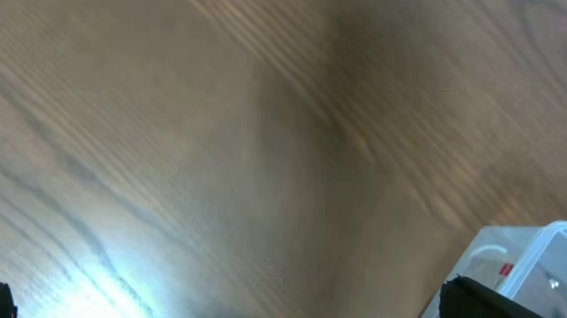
**Question:** How deep is the container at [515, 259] relative to the fingertips, in the gripper's pointing direction? In cm, please. No need to be exact.
**Answer:** around 19 centimetres

**Question:** How far is the container displaced sideways from the gripper fingers? In cm, please. No need to be exact.
**Answer:** right: 22 centimetres

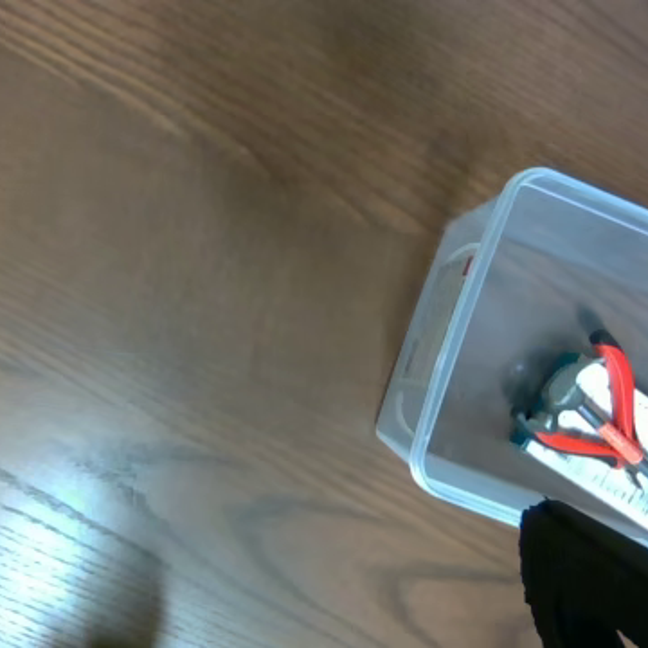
**Question:** How deep is the container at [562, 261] relative to the fingertips, in the gripper's pointing direction? In cm, please. No need to be exact.
**Answer:** around 32 centimetres

**Question:** How far is the container displaced sideways from the gripper fingers? In cm, please. No need to be exact.
**Answer:** right: 23 centimetres

